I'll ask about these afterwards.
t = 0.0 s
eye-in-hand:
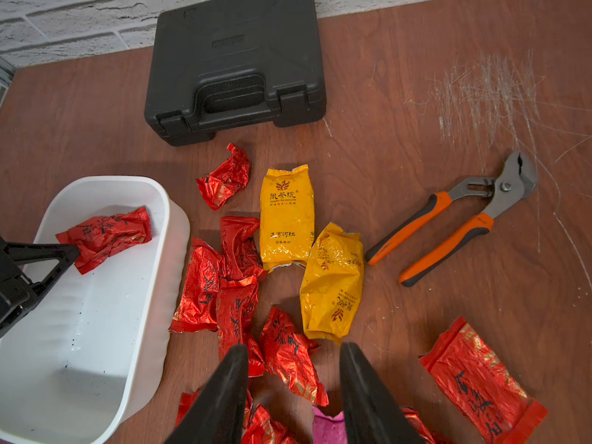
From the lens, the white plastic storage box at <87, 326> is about 31 centimetres away.
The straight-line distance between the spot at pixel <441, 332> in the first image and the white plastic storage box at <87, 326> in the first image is 41 centimetres.
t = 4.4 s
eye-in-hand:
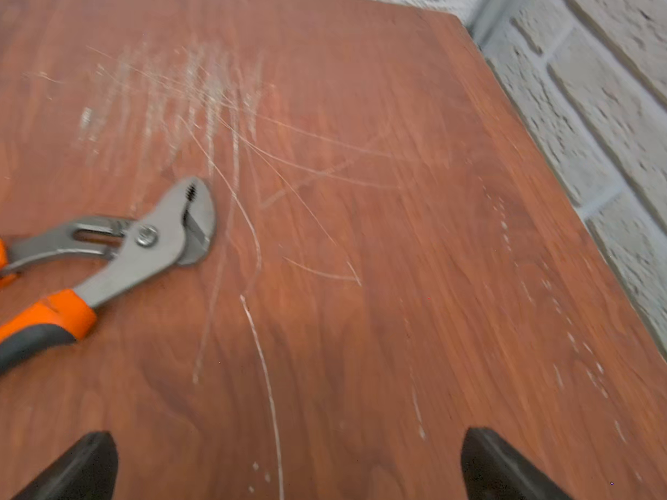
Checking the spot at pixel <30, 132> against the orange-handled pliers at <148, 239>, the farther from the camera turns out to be the spot at pixel <30, 132>.
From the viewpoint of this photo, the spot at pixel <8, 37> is 21 centimetres away.
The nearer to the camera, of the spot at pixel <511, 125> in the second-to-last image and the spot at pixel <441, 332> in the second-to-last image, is the spot at pixel <441, 332> in the second-to-last image.
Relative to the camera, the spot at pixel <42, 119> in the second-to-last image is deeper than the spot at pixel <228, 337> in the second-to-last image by 20 centimetres.
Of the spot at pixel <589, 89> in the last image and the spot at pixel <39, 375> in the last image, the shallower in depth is the spot at pixel <39, 375> in the last image.
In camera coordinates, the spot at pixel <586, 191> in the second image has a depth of 34 centimetres.
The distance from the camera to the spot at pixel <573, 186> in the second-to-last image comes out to 27 centimetres.
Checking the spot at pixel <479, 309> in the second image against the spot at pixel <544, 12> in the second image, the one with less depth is the spot at pixel <479, 309> in the second image.
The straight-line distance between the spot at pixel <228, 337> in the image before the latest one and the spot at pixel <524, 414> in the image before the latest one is 26 centimetres.
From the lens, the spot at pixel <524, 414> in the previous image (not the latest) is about 21 centimetres away.
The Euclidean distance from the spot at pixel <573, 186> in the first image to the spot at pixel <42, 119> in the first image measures 79 centimetres.
